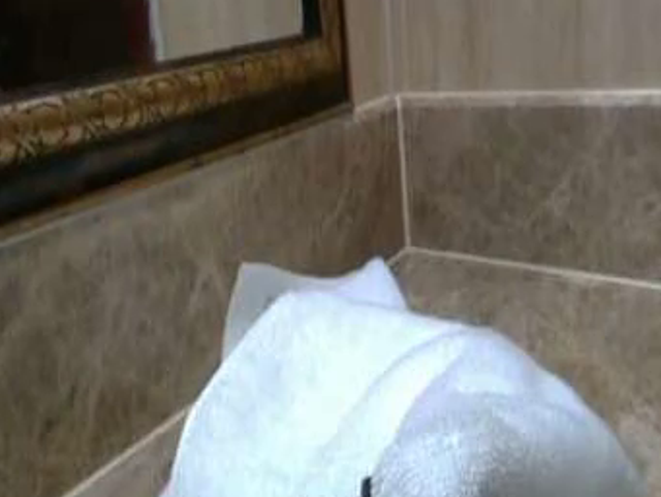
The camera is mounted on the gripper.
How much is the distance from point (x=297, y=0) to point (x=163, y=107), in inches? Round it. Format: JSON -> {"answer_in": 7}
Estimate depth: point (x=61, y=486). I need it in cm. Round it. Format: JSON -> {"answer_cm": 37}
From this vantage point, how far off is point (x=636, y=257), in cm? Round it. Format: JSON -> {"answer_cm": 51}
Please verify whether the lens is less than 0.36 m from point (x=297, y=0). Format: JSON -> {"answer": false}
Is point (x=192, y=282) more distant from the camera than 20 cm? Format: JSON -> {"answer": true}
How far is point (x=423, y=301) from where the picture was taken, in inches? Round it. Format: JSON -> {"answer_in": 22}
